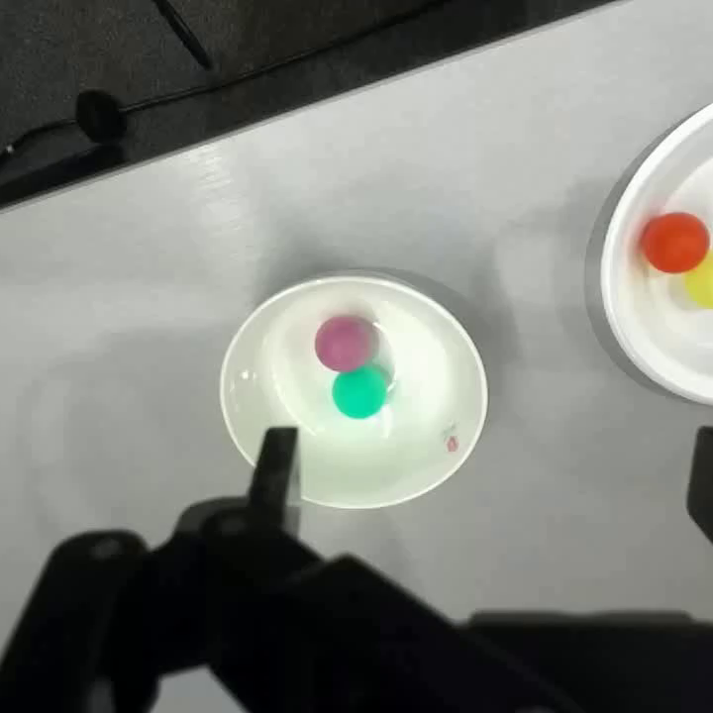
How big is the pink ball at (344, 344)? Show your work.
Real span ~ 4.2 cm
Edges: (315, 344), (373, 344)
Span in the image = 373 - 315 = 58 px
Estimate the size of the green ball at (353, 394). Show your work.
Real span ~ 4.0 cm
Edges: (335, 401), (387, 384)
Span in the image = sqrt((387 - 335)**2 + (401 - 384)**2) = 55 px
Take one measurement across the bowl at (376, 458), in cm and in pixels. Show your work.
Real span ~ 17.9 cm
Edges: (220, 391), (486, 391)
Span in the image = 486 - 220 = 266 px
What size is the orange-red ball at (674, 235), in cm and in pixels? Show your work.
Real span ~ 3.8 cm
Edges: (674, 213), (674, 272)
Span in the image = 272 - 213 = 59 px
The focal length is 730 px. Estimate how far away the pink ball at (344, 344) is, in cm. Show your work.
Distance = focal length * real span / span in the image = 730 * 4.2 / 58 = 52.9 cm
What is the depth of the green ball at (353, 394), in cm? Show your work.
Distance = focal length * real span / span in the image = 730 * 4.0 / 55 = 53.1 cm
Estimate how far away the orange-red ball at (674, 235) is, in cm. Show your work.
Distance = focal length * real span / span in the image = 730 * 3.8 / 59 = 47.0 cm
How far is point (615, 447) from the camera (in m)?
0.57
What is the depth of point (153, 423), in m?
0.59
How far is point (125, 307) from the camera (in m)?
0.55
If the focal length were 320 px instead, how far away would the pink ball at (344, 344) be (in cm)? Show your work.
Distance = focal length * real span / span in the image = 320 * 4.2 / 58 = 23.2 cm
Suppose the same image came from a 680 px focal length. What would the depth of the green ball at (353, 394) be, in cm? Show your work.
Distance = focal length * real span / span in the image = 680 * 4.0 / 55 = 49.5 cm
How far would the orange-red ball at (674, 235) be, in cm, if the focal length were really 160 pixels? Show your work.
Distance = focal length * real span / span in the image = 160 * 3.8 / 59 = 10.3 cm
